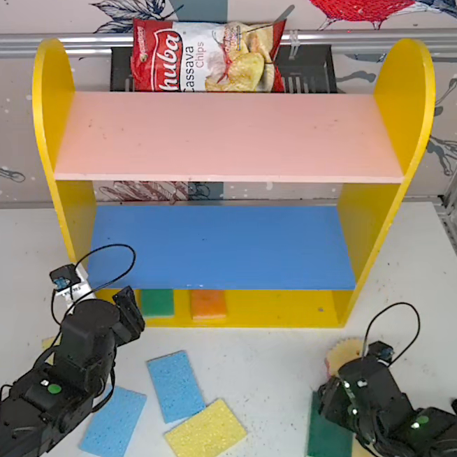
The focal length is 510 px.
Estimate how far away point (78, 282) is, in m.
0.717
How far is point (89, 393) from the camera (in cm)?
61.8
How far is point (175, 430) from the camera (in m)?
0.873
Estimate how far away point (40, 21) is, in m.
0.936
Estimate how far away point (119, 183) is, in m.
1.239
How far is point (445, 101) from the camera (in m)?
1.071
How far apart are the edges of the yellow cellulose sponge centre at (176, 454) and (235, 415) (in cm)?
12.0
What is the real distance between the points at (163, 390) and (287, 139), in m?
0.490
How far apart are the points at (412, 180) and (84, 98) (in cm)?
51.8
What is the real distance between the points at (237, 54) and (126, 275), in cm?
48.4
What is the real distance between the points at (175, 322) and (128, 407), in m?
0.188
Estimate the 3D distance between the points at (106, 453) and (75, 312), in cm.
35.0
